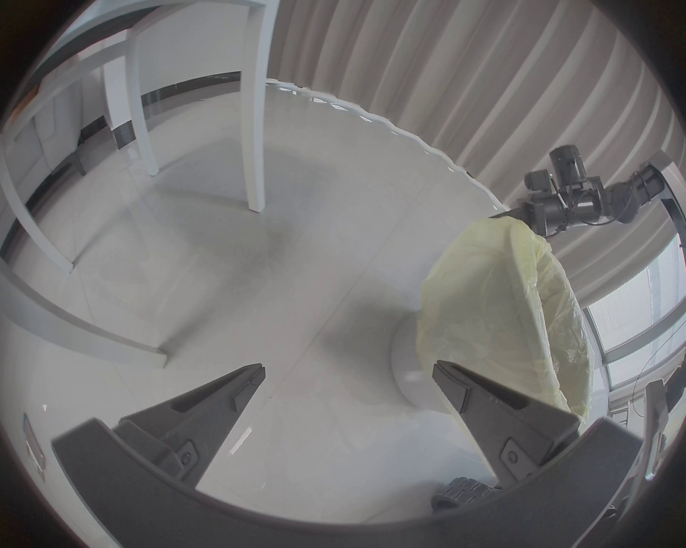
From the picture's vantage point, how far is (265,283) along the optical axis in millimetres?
298

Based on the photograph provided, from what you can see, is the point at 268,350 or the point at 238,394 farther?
the point at 268,350

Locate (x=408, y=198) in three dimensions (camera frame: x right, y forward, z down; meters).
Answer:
(0.212, 0.561, -0.249)

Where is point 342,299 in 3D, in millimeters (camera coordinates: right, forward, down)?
(-2, 326, 43)

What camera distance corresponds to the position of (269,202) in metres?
0.386

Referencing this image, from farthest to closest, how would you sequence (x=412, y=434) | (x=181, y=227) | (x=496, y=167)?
(x=496, y=167) > (x=181, y=227) > (x=412, y=434)

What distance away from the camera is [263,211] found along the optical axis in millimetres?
369

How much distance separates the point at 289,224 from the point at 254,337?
23.2 cm

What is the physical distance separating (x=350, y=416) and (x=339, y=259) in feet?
0.904

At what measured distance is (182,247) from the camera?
0.278m

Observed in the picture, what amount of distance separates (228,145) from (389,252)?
602 mm

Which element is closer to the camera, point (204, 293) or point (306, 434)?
point (306, 434)

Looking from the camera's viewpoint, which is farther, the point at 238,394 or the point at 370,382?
the point at 370,382

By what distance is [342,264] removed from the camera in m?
0.361

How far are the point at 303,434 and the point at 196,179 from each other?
1.906 feet

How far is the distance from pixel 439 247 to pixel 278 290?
435 mm

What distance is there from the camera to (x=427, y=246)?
470 millimetres

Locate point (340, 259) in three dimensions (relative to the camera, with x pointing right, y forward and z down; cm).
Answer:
(-0.5, 36.5, -3.1)

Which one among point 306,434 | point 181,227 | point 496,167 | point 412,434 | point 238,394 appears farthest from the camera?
point 496,167

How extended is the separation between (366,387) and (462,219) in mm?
684

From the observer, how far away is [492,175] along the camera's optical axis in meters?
0.858

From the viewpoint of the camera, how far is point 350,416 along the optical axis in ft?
0.768

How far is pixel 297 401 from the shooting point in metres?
0.226
